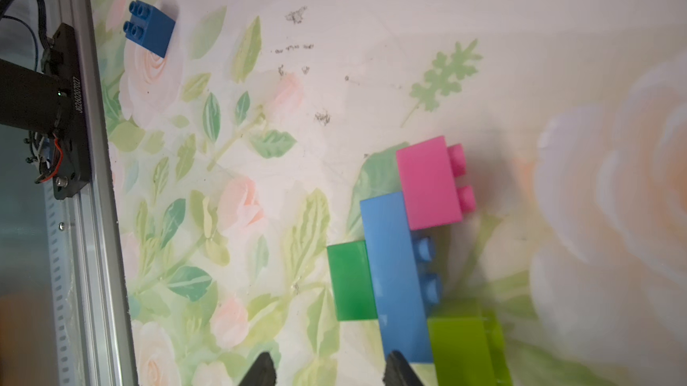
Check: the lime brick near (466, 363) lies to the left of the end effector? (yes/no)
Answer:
no
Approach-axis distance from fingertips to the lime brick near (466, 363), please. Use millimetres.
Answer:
about 5 mm
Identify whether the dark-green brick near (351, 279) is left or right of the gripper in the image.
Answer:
right
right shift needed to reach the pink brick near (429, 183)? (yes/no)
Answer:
yes
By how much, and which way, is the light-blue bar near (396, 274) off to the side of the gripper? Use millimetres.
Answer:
right 30 mm
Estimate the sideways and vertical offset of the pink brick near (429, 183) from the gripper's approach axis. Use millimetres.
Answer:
right 41 mm and up 47 mm
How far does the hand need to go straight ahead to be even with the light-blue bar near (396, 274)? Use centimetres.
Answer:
about 3.3 cm
